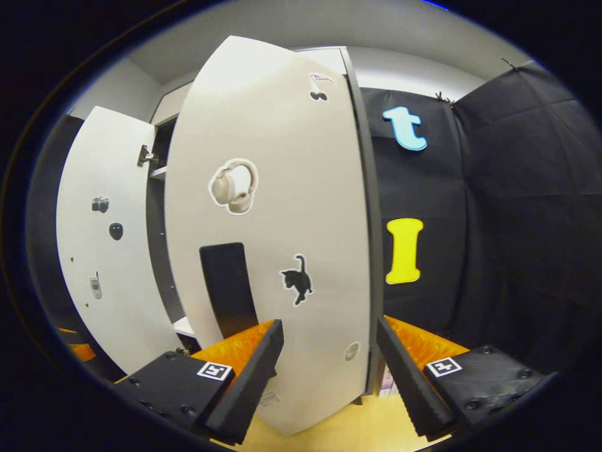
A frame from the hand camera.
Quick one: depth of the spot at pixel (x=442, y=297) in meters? It's 0.725 metres away.
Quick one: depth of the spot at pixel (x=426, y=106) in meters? It's 0.746 metres away.
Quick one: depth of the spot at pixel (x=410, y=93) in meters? It's 0.760 metres away.
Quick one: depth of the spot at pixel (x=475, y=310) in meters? It's 0.566 metres away.
